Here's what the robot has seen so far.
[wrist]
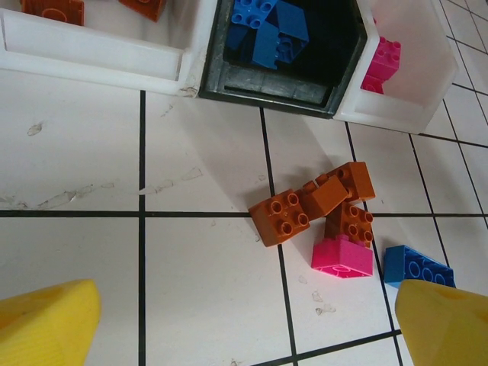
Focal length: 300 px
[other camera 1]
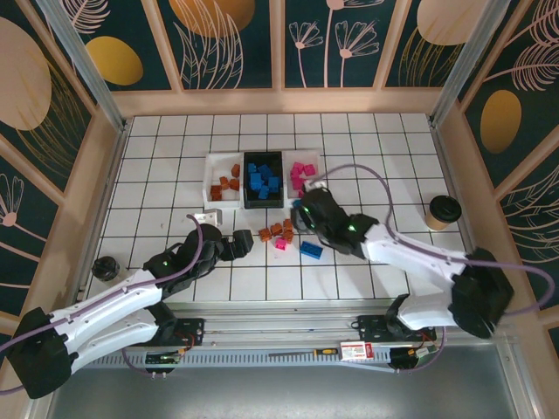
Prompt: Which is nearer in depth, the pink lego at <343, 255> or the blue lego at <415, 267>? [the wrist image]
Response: The pink lego.

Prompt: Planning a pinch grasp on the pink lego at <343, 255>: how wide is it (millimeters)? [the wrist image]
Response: About 44 millimeters.

